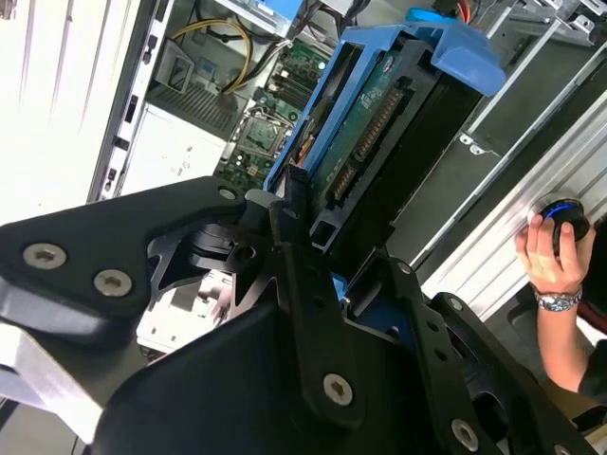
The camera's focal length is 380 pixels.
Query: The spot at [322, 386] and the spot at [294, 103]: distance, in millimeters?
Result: About 440 mm.
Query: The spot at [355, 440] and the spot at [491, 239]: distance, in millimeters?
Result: About 611 mm.
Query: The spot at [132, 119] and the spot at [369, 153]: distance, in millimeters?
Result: About 283 mm.
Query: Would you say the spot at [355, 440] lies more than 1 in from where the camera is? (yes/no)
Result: yes
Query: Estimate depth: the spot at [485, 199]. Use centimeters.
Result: About 36.4 cm from the camera.
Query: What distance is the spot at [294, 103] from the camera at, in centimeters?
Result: About 46.6 cm from the camera.
